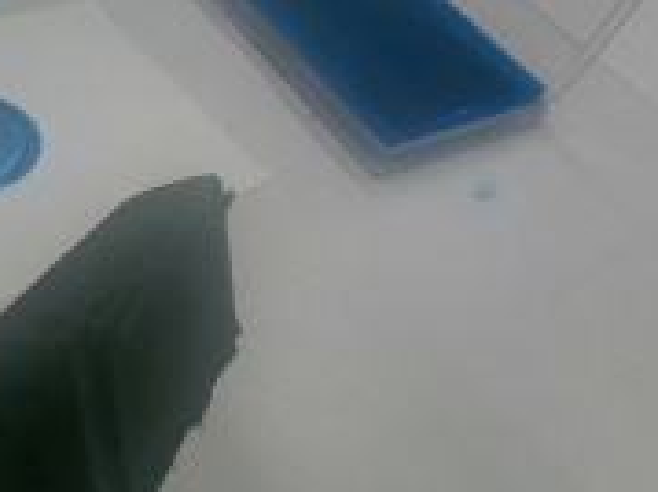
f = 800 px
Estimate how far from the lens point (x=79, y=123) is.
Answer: About 256 mm
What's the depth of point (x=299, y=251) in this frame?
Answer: About 241 mm
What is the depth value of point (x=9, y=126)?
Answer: About 248 mm
